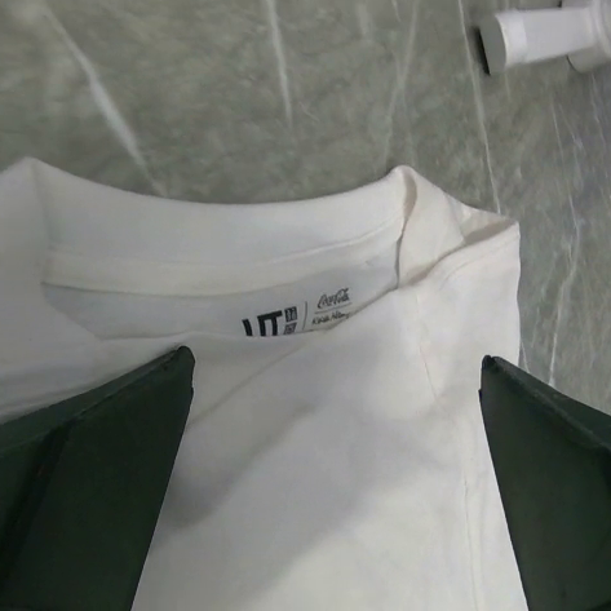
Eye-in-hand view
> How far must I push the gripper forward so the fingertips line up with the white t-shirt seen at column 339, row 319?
4.2 cm
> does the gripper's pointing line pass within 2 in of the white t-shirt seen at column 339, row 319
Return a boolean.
True
